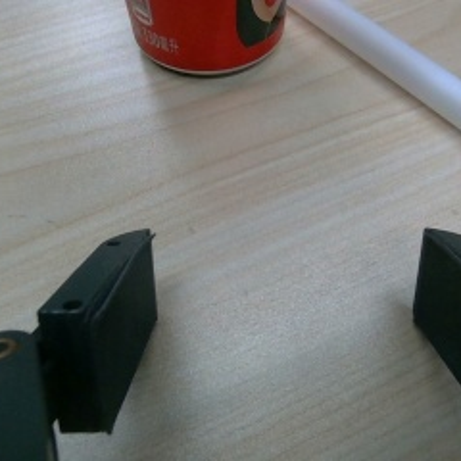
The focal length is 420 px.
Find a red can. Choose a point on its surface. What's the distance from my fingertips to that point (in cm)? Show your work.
Where the fingertips would meet: pixel (293, 254), depth ≈ 11.2 cm
Red can: pixel (206, 37), depth ≈ 13.4 cm
Ahead = object depth − fingertip depth = 13.4 − 11.2 = 2.2 cm
Right of the fingertips ≈ -2.6 cm
Down from the fingertips ≈ -6.9 cm
Straight-line distance = √(ahead² + right² + down²) = √(2.2² + (-2.6)² + (-6.9)²) = 7.7 cm
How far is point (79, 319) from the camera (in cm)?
5.9
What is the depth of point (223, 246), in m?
0.115
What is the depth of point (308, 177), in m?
0.127
